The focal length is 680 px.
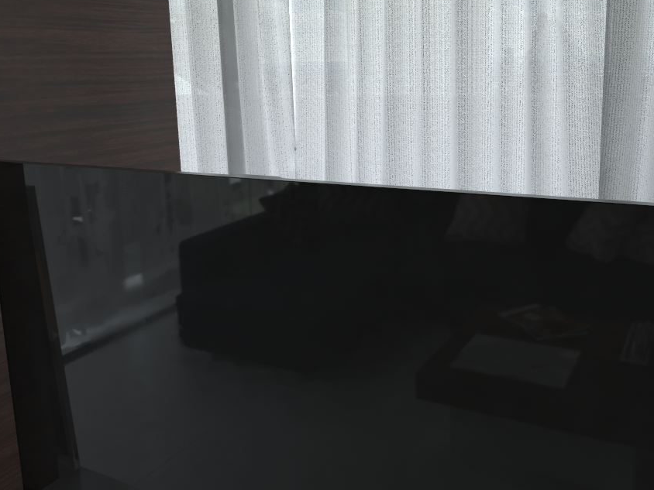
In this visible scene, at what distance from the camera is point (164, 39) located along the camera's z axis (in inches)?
71.3

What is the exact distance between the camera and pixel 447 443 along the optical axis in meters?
0.95

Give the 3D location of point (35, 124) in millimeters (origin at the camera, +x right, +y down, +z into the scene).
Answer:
(-640, -266, 1508)

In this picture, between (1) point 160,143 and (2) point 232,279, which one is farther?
(1) point 160,143

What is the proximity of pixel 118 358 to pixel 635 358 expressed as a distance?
2.82 feet

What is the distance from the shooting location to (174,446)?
1.23 meters

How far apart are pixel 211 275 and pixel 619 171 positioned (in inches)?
55.2

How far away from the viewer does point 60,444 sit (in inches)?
54.9

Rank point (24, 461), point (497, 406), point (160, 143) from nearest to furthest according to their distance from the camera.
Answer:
point (497, 406) → point (24, 461) → point (160, 143)

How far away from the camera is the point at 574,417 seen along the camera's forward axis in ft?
2.78

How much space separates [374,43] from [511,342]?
66.4 inches

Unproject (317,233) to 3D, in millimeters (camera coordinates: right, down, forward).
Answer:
(-14, -17, 973)

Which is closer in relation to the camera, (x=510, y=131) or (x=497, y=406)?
(x=497, y=406)

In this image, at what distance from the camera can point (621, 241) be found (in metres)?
0.77

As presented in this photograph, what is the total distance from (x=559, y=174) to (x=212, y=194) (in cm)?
142

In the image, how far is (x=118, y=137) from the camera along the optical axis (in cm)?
172

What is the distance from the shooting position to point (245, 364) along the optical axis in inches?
43.3

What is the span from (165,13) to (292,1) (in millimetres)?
738

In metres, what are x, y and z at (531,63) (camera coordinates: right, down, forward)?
(0.62, -0.55, 2.01)

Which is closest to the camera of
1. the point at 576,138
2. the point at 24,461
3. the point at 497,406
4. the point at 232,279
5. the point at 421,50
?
the point at 497,406

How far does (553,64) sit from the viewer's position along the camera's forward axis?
6.73 feet

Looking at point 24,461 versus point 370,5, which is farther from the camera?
point 370,5

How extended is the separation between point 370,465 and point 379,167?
1555 mm
